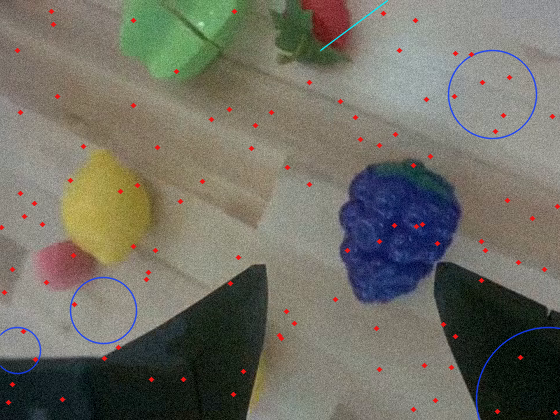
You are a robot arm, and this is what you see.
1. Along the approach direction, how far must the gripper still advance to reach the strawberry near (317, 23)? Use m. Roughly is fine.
0.08 meters.
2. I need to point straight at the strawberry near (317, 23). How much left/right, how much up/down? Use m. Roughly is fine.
Left: 0.01 meters, up: 0.07 meters.
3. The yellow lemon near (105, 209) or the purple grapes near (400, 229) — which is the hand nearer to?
The purple grapes.
